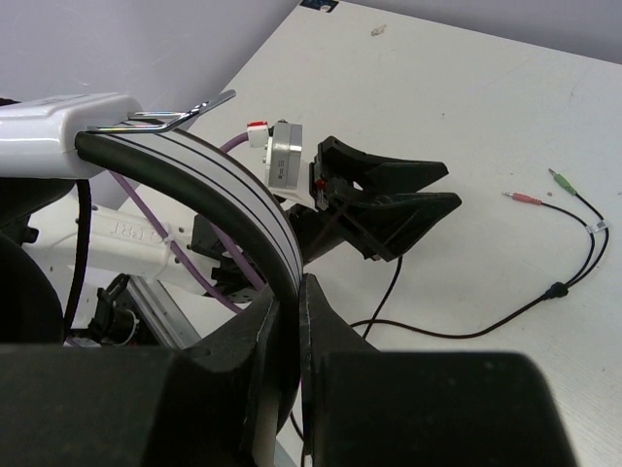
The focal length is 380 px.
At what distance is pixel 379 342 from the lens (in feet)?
1.660

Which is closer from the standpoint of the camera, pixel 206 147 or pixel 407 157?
pixel 206 147

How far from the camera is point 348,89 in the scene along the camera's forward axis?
721 millimetres

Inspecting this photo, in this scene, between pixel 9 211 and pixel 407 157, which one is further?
pixel 407 157

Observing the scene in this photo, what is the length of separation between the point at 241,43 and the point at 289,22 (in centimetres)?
12.2

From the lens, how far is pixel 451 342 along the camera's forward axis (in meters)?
0.470

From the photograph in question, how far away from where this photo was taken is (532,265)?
467 millimetres

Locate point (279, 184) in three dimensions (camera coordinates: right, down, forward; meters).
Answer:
(-0.027, -0.047, 0.324)

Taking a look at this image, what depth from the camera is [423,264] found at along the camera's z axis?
52.5cm

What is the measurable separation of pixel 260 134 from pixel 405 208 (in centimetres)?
14.2

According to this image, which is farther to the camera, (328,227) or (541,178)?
(541,178)

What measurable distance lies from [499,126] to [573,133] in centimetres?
9.5

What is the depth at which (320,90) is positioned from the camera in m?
0.753

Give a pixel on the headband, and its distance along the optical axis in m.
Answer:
(208, 181), 0.098 m

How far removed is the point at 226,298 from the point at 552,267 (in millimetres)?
391

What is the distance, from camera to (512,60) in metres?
0.597

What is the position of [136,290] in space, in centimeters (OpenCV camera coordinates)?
(-32.8, 9.6, 71.1)

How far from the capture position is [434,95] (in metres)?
0.633

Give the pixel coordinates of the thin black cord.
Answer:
[552,290]
